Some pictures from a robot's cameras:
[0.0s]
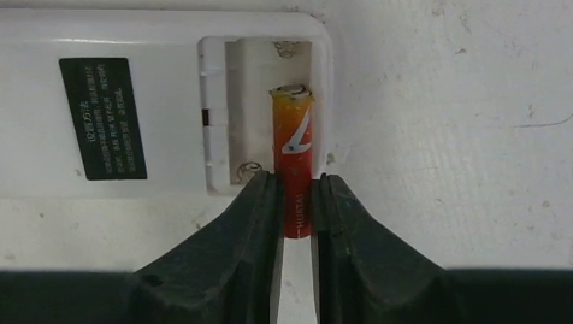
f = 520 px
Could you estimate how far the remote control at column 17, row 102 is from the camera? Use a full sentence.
From the viewpoint of this photo, the remote control at column 17, row 102 is 0.137 m away.
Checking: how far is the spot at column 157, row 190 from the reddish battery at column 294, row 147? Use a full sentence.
From the spot at column 157, row 190 to the reddish battery at column 294, row 147 it is 0.042 m.
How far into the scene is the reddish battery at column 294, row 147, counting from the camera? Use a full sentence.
Along the camera's viewing axis, the reddish battery at column 294, row 147 is 0.139 m out.
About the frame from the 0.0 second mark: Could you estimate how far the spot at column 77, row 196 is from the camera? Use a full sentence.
The spot at column 77, row 196 is at a depth of 0.152 m.
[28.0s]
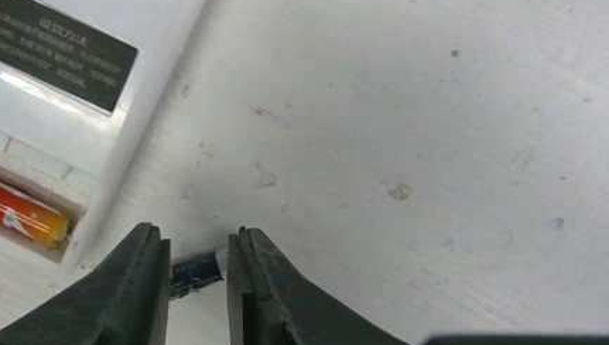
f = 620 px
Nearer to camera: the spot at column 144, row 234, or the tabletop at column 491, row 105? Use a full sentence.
Measured from the camera, the closer of the spot at column 144, row 234 and the tabletop at column 491, row 105 is the spot at column 144, row 234.
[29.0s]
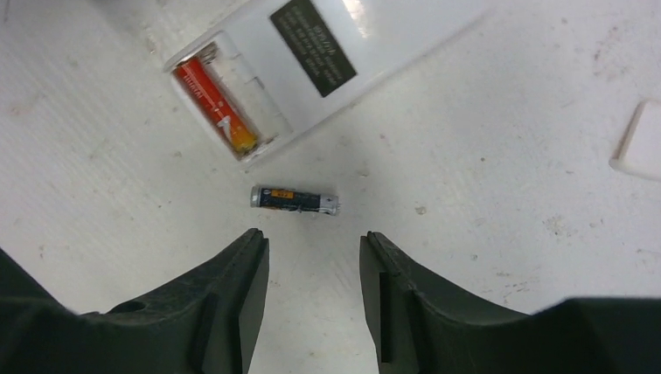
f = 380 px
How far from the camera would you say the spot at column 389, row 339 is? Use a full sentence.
The estimated depth of the spot at column 389, row 339 from the camera is 0.096 m.
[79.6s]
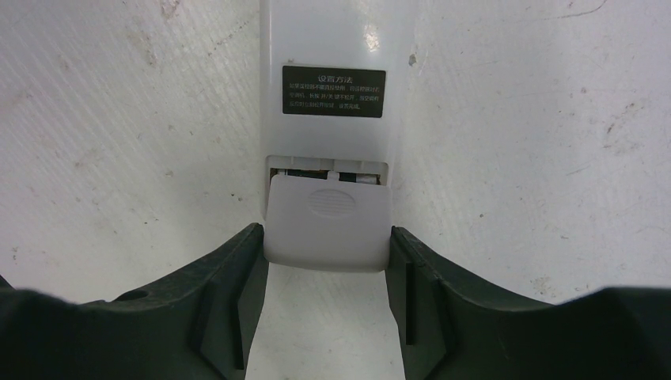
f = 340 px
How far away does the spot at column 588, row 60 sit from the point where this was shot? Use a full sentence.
By my estimate, the spot at column 588, row 60 is 0.140 m from the camera.
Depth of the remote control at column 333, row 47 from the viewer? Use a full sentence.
The remote control at column 333, row 47 appears at a camera distance of 0.119 m.
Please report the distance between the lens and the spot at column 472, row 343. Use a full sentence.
Seen from the camera, the spot at column 472, row 343 lies at a depth of 0.061 m.
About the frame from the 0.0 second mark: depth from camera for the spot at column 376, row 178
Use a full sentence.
The spot at column 376, row 178 appears at a camera distance of 0.169 m.
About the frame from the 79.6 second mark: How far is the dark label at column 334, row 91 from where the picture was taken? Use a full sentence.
The dark label at column 334, row 91 lies at roughly 0.125 m from the camera.
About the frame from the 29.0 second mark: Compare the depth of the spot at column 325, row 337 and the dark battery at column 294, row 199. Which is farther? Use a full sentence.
For the spot at column 325, row 337 versus the dark battery at column 294, row 199, the deeper object is the spot at column 325, row 337.
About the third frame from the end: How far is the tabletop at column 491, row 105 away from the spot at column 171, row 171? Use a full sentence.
A string stretched from the tabletop at column 491, row 105 to the spot at column 171, row 171 would measure 0.087 m.
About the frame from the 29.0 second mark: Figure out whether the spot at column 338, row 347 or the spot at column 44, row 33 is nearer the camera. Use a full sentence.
Between the spot at column 44, row 33 and the spot at column 338, row 347, the one closer to the camera is the spot at column 44, row 33.
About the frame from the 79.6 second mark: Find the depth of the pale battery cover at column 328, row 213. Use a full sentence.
The image puts the pale battery cover at column 328, row 213 at a depth of 0.132 m.
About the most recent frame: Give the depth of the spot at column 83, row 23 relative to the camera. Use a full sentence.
By my estimate, the spot at column 83, row 23 is 0.129 m from the camera.
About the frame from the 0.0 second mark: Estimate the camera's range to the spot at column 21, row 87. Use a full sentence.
From where the picture was taken, the spot at column 21, row 87 is about 0.135 m away.
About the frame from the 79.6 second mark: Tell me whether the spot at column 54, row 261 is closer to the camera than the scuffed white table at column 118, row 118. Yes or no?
No.
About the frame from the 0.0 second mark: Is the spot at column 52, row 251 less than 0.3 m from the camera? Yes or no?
Yes.
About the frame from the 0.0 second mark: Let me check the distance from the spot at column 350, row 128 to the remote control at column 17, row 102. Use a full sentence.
The actual distance between the spot at column 350, row 128 and the remote control at column 17, row 102 is close to 0.093 m.
